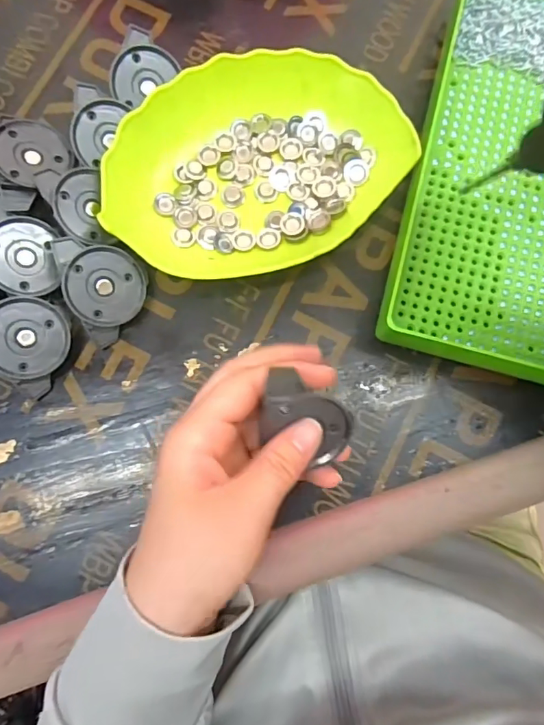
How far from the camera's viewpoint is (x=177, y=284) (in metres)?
0.275

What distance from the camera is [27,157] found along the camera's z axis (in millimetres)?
268

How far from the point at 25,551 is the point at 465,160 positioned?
0.335 meters

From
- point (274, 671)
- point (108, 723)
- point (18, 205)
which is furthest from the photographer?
point (274, 671)

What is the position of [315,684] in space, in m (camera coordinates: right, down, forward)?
(0.027, 0.197, 0.291)

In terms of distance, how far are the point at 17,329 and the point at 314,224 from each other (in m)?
0.173

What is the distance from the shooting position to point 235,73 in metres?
0.272

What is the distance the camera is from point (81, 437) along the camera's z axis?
0.863 feet

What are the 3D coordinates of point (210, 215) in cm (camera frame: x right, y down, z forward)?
(-3.6, -8.7, 28.2)

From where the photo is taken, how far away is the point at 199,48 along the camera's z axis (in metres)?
0.306

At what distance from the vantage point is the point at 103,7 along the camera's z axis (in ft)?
1.005

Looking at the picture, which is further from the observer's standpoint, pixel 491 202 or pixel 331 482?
pixel 491 202

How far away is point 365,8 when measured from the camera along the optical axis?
31.6cm

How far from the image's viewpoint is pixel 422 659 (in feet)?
0.951

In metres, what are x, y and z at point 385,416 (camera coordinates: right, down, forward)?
(0.065, 0.031, 0.271)

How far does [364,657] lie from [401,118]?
321 millimetres

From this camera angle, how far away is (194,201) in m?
0.282

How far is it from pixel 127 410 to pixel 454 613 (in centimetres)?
23.7

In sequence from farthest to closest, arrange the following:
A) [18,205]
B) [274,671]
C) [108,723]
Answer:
1. [274,671]
2. [18,205]
3. [108,723]

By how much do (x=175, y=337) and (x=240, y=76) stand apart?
0.155 metres

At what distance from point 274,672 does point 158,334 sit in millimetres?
219

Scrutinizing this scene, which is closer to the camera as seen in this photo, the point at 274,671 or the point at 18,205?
the point at 18,205
